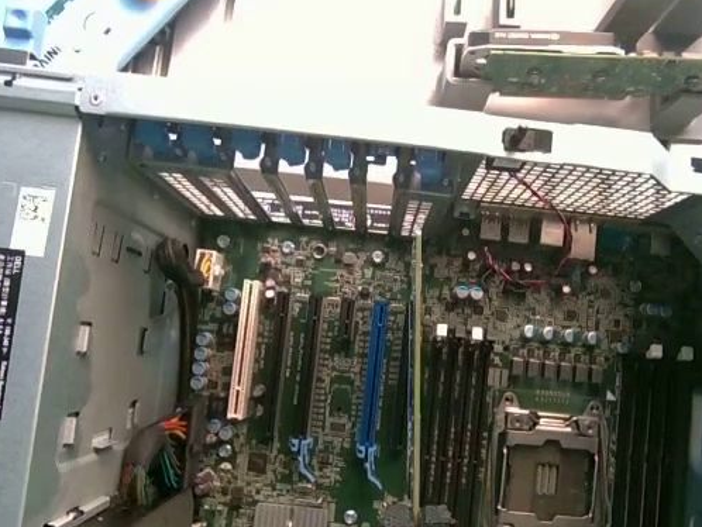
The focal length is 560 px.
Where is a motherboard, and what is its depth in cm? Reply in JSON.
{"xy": [308, 352], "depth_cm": 35.1}
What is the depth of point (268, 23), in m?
0.390
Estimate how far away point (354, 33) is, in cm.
39.1
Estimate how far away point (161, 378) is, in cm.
32.4
